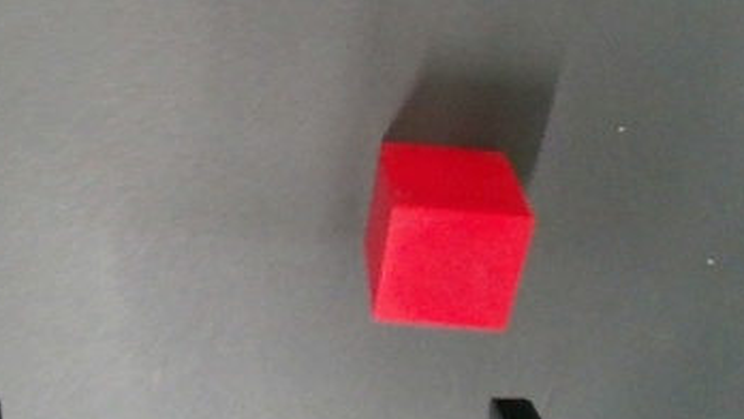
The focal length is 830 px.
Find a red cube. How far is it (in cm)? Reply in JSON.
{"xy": [452, 221], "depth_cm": 19.8}
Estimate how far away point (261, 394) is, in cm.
27.1
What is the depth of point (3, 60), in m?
0.22
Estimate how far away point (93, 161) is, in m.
0.23
